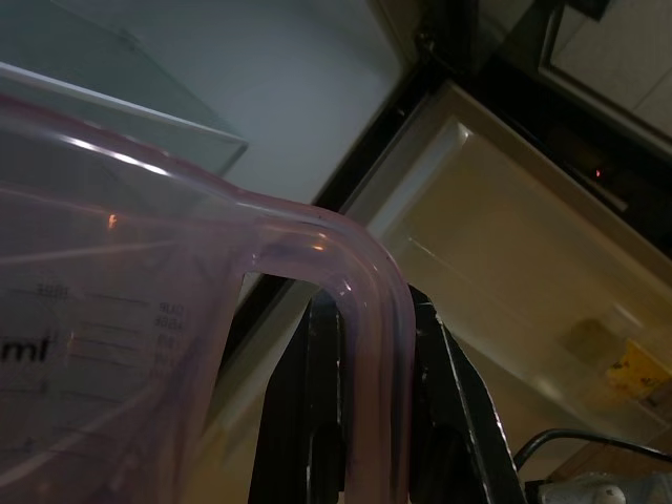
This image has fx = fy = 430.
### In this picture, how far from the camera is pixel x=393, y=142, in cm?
51.1

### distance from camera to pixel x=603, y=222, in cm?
52.8

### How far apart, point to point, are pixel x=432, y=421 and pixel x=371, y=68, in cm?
50.3

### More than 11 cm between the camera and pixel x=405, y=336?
No.

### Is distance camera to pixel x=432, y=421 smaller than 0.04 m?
No.

